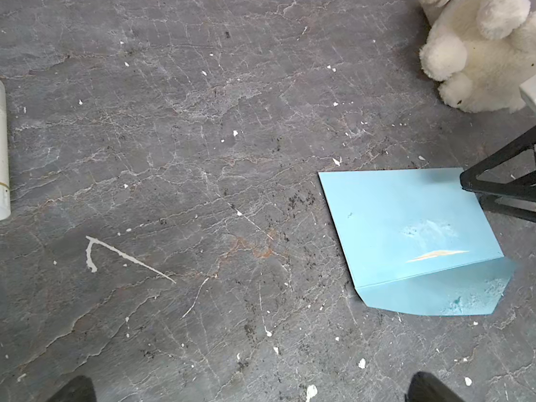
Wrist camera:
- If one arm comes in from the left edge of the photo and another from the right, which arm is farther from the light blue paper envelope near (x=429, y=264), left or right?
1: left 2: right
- 1
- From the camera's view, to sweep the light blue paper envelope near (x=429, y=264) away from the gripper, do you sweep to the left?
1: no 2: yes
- 1
